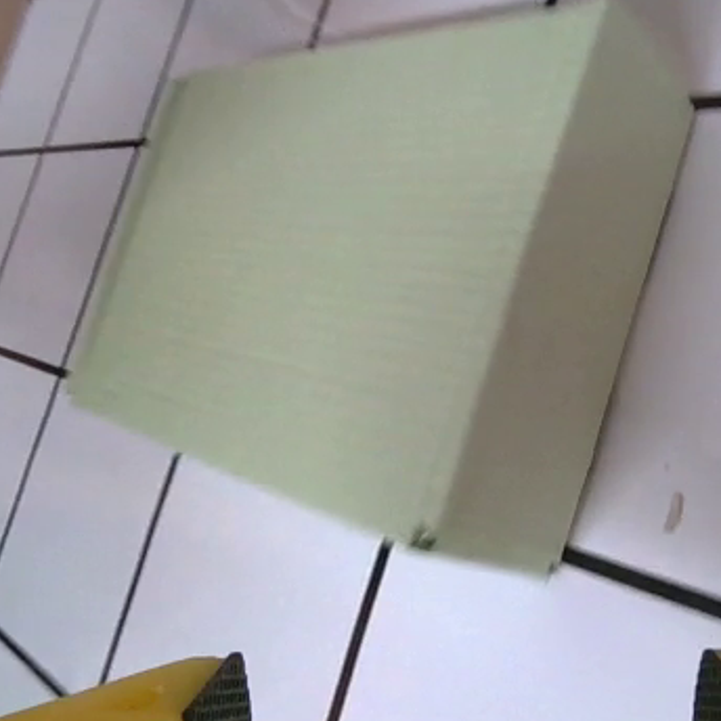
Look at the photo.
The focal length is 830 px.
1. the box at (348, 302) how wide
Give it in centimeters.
10.2 centimeters
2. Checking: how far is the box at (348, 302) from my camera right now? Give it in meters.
0.167 meters
